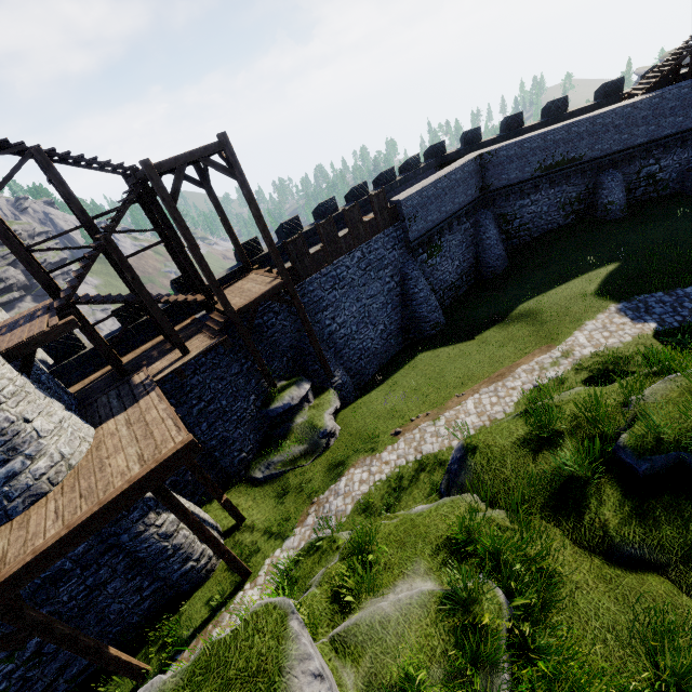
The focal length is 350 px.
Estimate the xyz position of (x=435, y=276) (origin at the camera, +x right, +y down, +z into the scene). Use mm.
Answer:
(6280, -4910, 24359)

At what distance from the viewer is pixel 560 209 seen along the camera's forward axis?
998 inches

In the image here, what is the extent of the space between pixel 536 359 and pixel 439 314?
8.28m

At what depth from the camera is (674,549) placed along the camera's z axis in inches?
202

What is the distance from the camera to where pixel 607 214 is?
24188 millimetres

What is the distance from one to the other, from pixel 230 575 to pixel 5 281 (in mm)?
90246

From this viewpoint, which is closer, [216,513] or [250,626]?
[250,626]

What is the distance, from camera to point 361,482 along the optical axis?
43.4 feet

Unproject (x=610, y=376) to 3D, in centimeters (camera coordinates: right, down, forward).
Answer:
(1030, 120, 1348)

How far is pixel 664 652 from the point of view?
14.4 feet

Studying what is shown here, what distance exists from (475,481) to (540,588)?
7.06 feet

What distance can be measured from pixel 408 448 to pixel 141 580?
10.2m

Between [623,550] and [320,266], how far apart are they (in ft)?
51.8

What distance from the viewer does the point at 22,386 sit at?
9586 millimetres

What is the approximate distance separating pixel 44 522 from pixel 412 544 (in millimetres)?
9025

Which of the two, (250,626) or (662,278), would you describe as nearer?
(250,626)

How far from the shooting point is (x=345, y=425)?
57.5ft

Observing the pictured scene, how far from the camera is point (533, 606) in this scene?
16.9 feet

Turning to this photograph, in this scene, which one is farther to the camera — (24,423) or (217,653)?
(24,423)

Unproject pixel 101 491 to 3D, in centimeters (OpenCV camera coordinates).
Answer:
(-627, 372, 885)

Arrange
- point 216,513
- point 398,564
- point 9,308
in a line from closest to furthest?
1. point 398,564
2. point 216,513
3. point 9,308

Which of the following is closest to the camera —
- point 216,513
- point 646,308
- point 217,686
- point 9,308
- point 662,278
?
point 217,686

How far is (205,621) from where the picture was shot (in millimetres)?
11156
